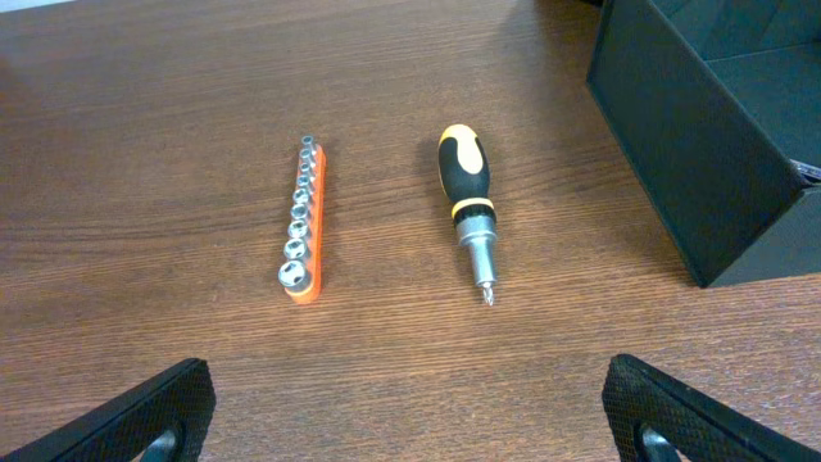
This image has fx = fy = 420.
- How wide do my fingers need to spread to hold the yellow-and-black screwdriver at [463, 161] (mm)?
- approx. 23 millimeters
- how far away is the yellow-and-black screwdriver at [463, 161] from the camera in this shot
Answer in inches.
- approx. 9.7 inches
